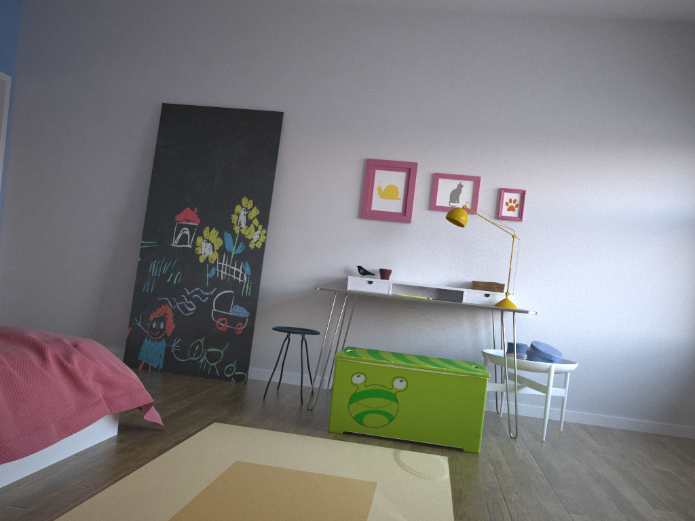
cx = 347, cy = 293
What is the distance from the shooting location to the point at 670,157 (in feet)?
13.6

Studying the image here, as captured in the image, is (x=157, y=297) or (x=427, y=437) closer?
(x=427, y=437)

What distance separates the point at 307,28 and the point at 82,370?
10.5ft

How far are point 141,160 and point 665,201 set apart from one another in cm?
385

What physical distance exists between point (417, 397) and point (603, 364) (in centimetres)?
178

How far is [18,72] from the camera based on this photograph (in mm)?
4798

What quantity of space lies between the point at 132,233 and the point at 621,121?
3.69m

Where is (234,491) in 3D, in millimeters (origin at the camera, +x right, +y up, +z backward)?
(-410, -718, -2180)

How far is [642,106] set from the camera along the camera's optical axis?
4.16m

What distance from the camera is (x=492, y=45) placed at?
14.1ft

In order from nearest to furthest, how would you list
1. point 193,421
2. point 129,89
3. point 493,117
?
point 193,421
point 493,117
point 129,89

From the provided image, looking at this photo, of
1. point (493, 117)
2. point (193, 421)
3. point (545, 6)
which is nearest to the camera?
point (193, 421)

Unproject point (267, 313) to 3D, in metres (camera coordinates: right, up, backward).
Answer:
(-0.60, -0.15, -4.53)

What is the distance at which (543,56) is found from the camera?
13.9 ft

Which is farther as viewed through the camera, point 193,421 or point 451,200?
point 451,200

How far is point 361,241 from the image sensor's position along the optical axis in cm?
443

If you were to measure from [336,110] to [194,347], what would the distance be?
80.2 inches

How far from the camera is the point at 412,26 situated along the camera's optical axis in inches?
172

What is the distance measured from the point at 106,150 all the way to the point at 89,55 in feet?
2.51

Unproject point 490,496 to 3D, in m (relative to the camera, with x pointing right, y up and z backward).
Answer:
(0.58, -0.83, -2.45)

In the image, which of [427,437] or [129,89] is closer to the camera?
[427,437]

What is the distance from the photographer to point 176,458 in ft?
8.11

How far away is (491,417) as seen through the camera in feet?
13.4
